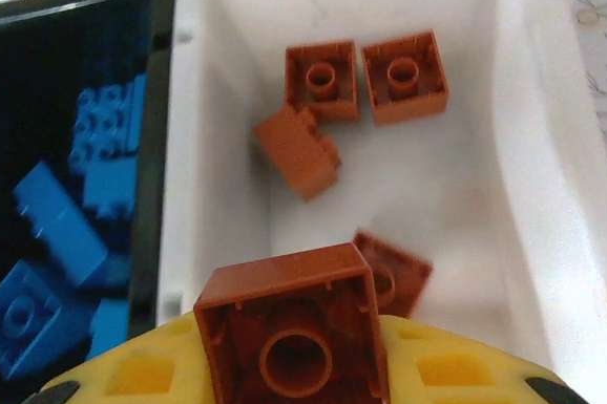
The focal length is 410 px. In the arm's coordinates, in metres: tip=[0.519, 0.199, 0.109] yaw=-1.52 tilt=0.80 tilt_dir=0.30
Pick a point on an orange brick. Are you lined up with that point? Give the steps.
Orange brick: pixel (294, 317)
Spot straight below the gripper: (302, 335)
Gap right in the image ≈ 0.003 m
Gap up in the image ≈ 0.004 m
Image right, in the arm's axes = (cos(yaw), sin(yaw)) = (cos(-1.52), sin(-1.52)) = (0.051, -0.999)
Image up, in the arm's axes = (-sin(yaw), cos(yaw)) = (0.999, 0.051)
Move = gap right · image right + gap up · image up = 0.003 · (0.051, -0.999) + 0.004 · (0.999, 0.051) = (0.004, -0.003) m
Target = tip + move = (0.519, 0.199) + (0.004, -0.003) = (0.523, 0.196) m
Distance to move = √(0.004² + (-0.003)²) = 0.005 m
Lined up (within 0.02 m)? 0.005 < 0.02, so yes
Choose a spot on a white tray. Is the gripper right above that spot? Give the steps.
White tray: pixel (557, 200)
Spot straight below the gripper: (302, 335)
Gap right in the image ≈ 0.066 m
Gap up in the image ≈ 0.032 m
Image right, in the arm's axes = (cos(yaw), sin(yaw)) = (cos(-1.52), sin(-1.52)) = (0.051, -0.999)
Image up, in the arm's axes = (-sin(yaw), cos(yaw)) = (0.999, 0.051)
Move = gap right · image right + gap up · image up = 0.066 · (0.051, -0.999) + 0.032 · (0.999, 0.051) = (0.035, -0.064) m
Target = tip + move = (0.519, 0.199) + (0.035, -0.064) = (0.554, 0.135) m
Distance to move = √(0.035² + (-0.064)²) = 0.073 m
Lined up (within 0.02 m)? 0.073 ≥ 0.02, so no
